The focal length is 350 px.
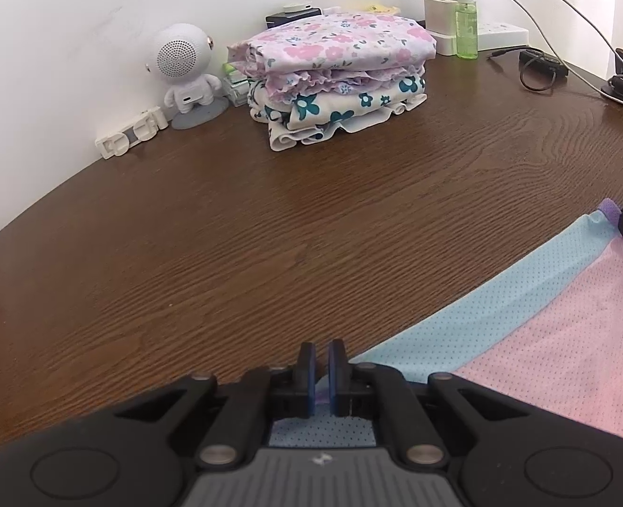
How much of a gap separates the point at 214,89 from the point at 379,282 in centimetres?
35.7

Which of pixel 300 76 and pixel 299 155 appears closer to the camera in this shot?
pixel 300 76

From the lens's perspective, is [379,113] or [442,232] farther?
[379,113]

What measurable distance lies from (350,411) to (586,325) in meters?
0.145

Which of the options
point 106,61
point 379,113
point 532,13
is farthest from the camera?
point 532,13

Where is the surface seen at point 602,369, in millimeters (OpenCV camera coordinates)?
(148, 58, 125)

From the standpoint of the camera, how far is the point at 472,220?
8.42 inches

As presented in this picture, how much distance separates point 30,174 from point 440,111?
0.552 metres

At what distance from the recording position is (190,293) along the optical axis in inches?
8.62

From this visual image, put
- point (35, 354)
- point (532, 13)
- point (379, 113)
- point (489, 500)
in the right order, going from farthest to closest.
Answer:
point (532, 13), point (379, 113), point (35, 354), point (489, 500)

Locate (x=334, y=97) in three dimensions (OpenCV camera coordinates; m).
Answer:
(0.019, -0.137, 0.288)

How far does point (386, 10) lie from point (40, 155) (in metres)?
0.553

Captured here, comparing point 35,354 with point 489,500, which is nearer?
point 489,500

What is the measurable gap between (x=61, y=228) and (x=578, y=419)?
469 millimetres

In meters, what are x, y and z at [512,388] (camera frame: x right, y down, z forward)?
(0.093, 0.063, 0.136)

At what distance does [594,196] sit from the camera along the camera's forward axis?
207 millimetres

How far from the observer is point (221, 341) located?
7.49 inches

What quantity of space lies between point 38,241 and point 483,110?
0.513 m

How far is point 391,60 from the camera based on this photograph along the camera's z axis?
0.890 feet

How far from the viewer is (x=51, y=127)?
1.215 ft

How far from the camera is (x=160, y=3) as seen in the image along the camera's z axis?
34.2 centimetres

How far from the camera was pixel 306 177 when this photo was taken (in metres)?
0.278

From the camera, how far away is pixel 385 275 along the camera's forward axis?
7.82 inches
